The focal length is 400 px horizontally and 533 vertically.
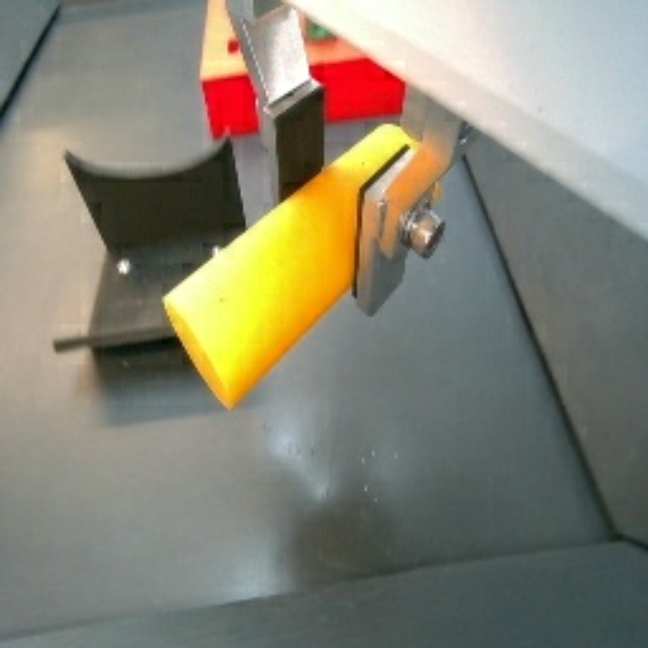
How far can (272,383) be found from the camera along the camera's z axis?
0.900 ft

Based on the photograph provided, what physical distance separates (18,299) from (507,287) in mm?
392

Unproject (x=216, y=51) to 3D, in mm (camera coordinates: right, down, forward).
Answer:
(-102, -207, 397)

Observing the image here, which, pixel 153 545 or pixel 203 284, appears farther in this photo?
pixel 153 545

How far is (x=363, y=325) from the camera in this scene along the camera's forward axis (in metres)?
0.294

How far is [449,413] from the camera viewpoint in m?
0.258

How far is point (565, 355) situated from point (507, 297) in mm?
57

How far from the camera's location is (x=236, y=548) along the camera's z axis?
8.87 inches

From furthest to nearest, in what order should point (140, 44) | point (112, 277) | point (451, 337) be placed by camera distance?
1. point (140, 44)
2. point (112, 277)
3. point (451, 337)

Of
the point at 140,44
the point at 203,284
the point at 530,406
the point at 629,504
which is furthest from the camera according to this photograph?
the point at 140,44

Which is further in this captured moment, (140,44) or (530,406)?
(140,44)

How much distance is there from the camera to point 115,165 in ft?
1.311

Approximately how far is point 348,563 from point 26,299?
0.973 feet

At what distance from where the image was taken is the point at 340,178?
136mm

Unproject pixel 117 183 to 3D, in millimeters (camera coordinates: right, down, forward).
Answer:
(-150, -80, 297)

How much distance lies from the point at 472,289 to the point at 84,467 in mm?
288

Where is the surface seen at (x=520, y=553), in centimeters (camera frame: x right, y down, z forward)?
(11.3, 9.6, 21.7)

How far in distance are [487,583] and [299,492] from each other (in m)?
0.106

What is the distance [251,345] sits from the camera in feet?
0.370

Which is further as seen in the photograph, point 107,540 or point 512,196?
point 512,196

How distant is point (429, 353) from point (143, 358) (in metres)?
0.207

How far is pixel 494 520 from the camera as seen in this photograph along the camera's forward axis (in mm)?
226

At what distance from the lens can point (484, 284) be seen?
1.006ft
